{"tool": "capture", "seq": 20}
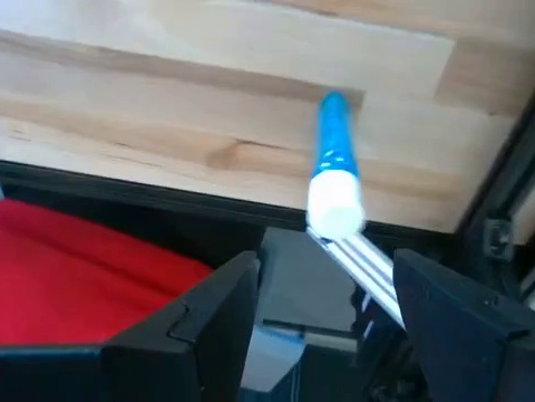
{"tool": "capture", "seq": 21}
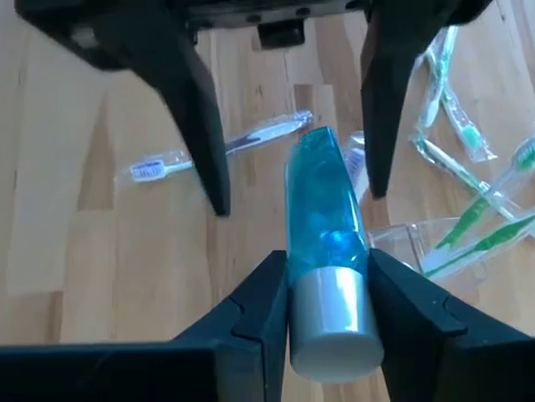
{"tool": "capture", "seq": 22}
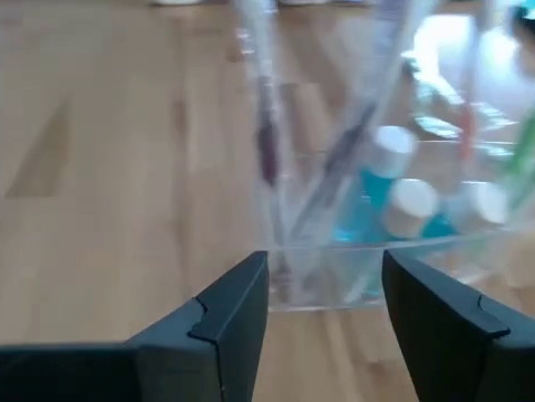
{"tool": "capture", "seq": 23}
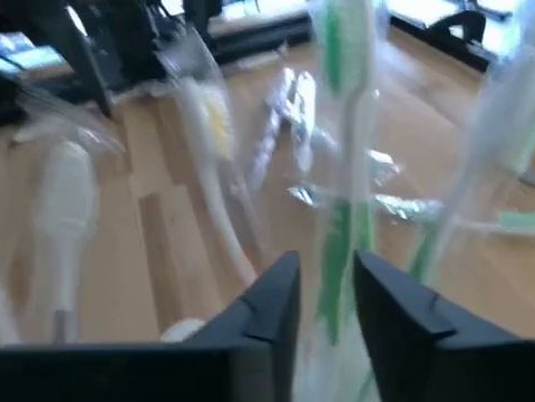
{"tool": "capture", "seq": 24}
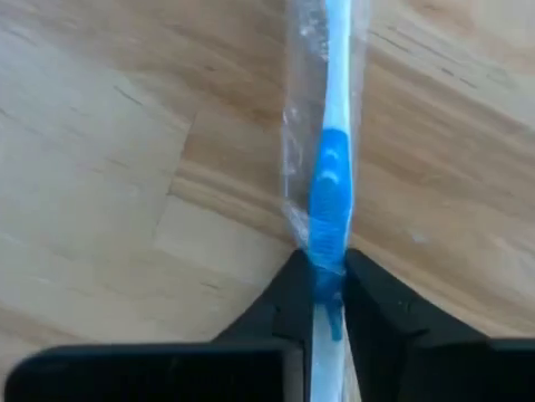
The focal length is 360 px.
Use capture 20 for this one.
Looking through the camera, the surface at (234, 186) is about 26.3 cm away.
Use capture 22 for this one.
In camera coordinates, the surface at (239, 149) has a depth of 31.2 cm.
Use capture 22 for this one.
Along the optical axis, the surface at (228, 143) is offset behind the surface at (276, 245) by 6.4 cm.
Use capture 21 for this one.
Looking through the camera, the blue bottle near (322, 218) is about 9.8 cm away.
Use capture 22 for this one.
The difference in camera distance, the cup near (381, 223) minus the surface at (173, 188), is -9.3 cm.
